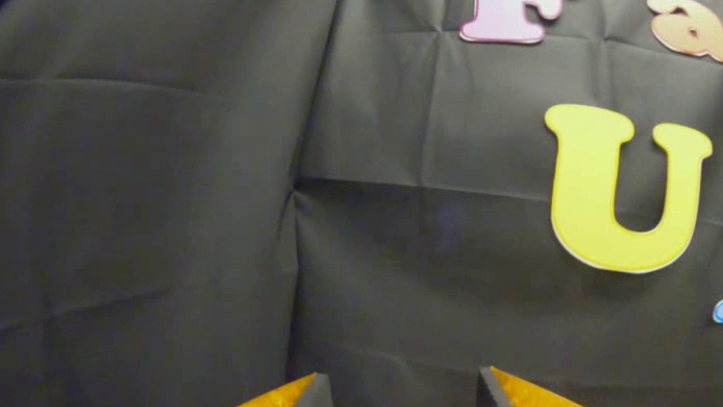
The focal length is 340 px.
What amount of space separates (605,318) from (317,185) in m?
0.70

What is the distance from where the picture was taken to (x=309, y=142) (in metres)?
0.75

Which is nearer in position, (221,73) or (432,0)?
(221,73)

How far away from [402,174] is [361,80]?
28.1 cm

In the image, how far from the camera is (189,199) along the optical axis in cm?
52.0

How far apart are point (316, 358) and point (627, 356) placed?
71.6 cm

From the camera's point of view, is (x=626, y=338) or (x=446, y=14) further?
(x=446, y=14)

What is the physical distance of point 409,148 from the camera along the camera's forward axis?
683 millimetres

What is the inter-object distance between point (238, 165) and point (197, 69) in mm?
225

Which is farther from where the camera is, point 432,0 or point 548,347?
point 432,0

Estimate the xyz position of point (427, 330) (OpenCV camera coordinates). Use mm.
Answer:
(134, 297, 626)

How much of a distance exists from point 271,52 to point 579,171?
2.206 feet

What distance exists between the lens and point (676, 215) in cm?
41.9

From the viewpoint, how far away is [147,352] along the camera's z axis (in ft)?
1.43

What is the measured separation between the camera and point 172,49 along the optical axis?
44.8 cm

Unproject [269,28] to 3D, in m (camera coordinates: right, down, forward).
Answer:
(-0.206, -0.426, 0.598)

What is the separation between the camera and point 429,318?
628 mm

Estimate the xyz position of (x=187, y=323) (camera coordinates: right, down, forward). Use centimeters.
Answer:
(-32.5, 23.5, 50.6)

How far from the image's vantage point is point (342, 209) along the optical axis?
727 mm

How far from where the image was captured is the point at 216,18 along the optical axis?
0.50 metres

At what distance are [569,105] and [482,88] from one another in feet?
0.61
